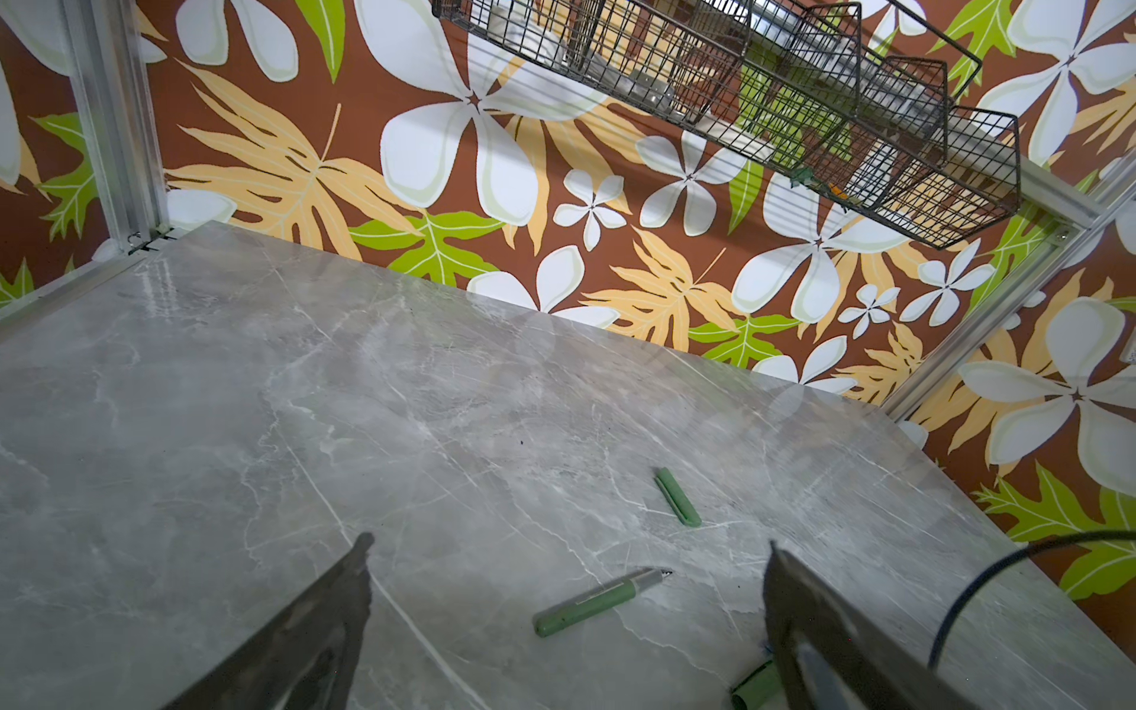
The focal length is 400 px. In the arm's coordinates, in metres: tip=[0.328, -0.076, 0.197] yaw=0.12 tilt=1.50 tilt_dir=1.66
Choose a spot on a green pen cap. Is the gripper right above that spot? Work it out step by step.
Green pen cap: at (675, 498)
Where the gripper would land: below the image
Gap right in the image ≈ 0.181 m
Gap up in the image ≈ 0.206 m
Image right, in the arm's axes = (cos(yaw), sin(yaw)) = (cos(0.12), sin(0.12)) = (0.993, 0.120)
Image up, in the arm's axes = (-sin(yaw), cos(yaw)) = (-0.120, 0.993)
Move = gap right × image right + gap up × image up = 0.181 × (0.993, 0.120) + 0.206 × (-0.120, 0.993) = (0.155, 0.226) m
Goal = tip + move = (0.328, -0.076) + (0.155, 0.226) = (0.483, 0.150) m
Length of the move = √(0.155² + 0.226²) = 0.274 m
Lined up (within 0.02 m)? 0.274 ≥ 0.02, so no
